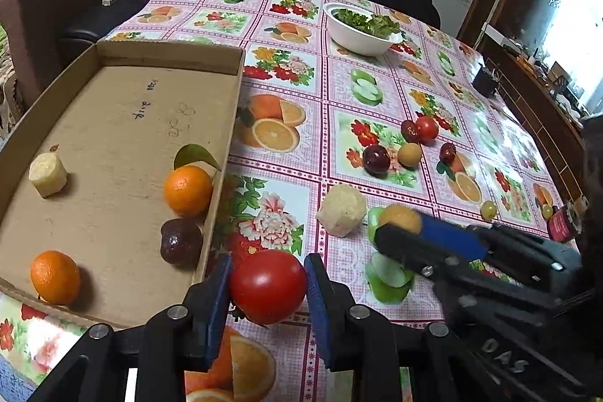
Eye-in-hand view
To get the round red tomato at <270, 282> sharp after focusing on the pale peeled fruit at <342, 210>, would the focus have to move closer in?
yes
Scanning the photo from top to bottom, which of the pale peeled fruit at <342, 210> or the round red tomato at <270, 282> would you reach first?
the pale peeled fruit
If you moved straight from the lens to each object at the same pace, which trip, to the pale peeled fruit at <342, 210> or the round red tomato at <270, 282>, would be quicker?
the round red tomato
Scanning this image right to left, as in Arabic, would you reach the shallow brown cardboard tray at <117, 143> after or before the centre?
after
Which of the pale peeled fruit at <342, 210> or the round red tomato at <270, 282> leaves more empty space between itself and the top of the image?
the round red tomato
